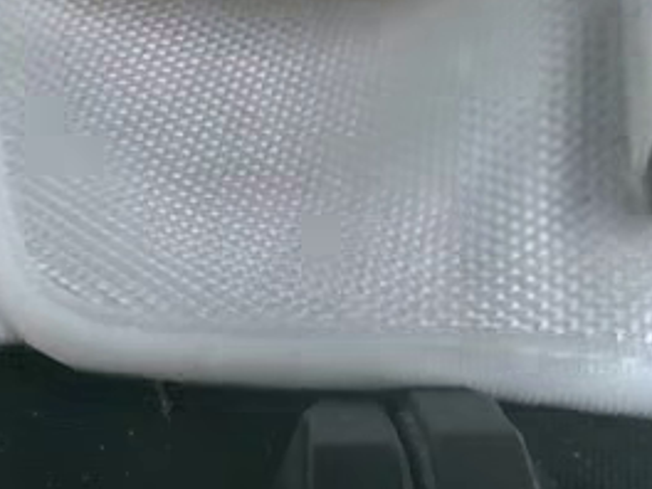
estimated 3D distance, the point at 517,411 to the point at 295,465:
29 millimetres.
the point at 156,354 camera distance:
104 millimetres.
depth reading for the point at 213,312:
105 millimetres.
distance between the point at 512,70 and the point at 213,312:
43 millimetres.
the point at 512,70 depth (from camera):
111 millimetres.
depth at the point at 53,206:
119 millimetres.
